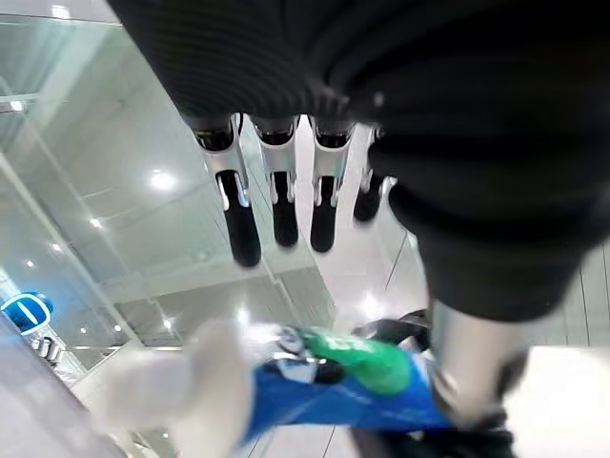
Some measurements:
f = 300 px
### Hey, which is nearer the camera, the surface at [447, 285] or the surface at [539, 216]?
The surface at [539, 216]

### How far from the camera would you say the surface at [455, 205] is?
Roughly 6.0 centimetres

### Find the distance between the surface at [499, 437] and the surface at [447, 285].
Roughly 16.1 centimetres

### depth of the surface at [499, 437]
Roughly 18.4 centimetres

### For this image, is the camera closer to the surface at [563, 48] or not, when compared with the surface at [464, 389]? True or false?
True

